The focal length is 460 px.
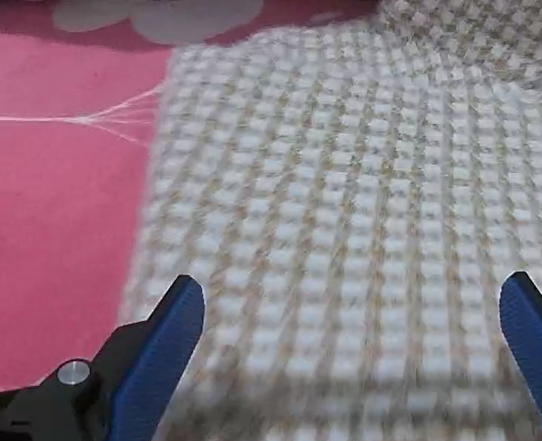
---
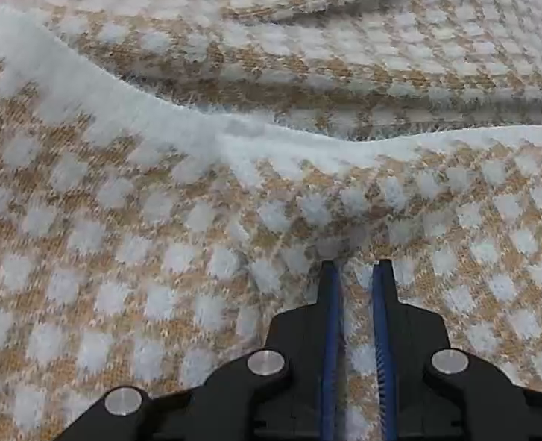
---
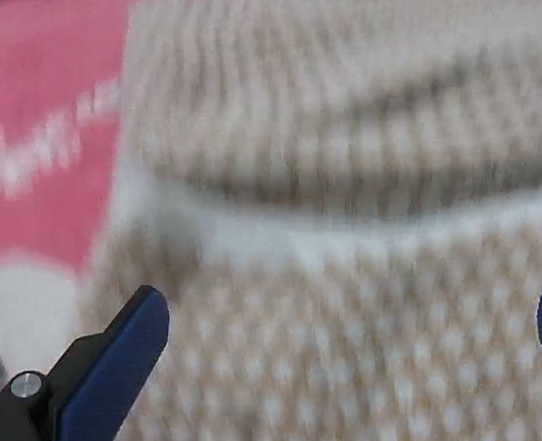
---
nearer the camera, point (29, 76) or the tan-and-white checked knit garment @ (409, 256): The tan-and-white checked knit garment @ (409, 256)
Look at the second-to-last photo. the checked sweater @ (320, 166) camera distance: 120 millimetres
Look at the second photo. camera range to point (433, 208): 127 millimetres
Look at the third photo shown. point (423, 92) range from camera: 199 millimetres
